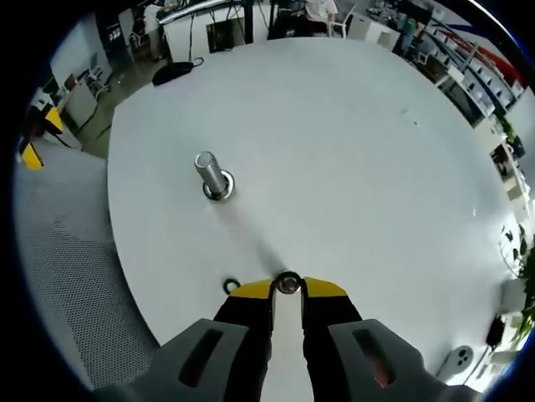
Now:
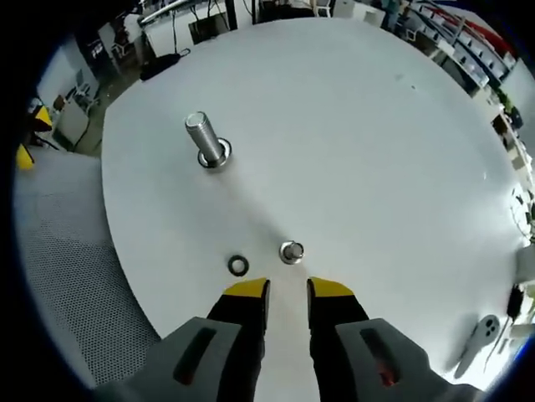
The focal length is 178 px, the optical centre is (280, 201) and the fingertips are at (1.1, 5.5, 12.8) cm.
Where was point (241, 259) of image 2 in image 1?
[235, 283]
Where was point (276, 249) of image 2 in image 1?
[268, 276]
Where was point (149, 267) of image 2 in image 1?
[150, 277]
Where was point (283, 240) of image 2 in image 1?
[276, 269]
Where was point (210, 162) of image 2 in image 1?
[214, 194]
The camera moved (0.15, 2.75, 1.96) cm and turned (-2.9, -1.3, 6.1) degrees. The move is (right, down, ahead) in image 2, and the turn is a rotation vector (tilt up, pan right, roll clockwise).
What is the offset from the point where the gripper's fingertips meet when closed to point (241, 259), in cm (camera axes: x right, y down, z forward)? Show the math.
In image 1: (235, 283)
Lens distortion: too large to triangulate
Estimated depth ≈ 14.7 cm
Right of the camera ≈ -3.4 cm
Down from the camera ≈ 5.1 cm
From the fingertips = (right, down, depth) − fingertips = (-3.4, 5.1, 14.7) − (1.1, 5.5, 12.8) = (-4.5, -0.4, 1.9) cm
Between the fingers? no
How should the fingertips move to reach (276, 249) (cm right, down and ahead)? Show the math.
In image 1: (268, 276)
Lens distortion: too large to triangulate
Estimated depth ≈ 15.0 cm
Right of the camera ≈ -0.4 cm
Down from the camera ≈ 4.2 cm
From the fingertips = (right, down, depth) − fingertips = (-0.4, 4.2, 15.0) − (1.1, 5.5, 12.8) = (-1.5, -1.3, 2.2) cm
Between the fingers? no
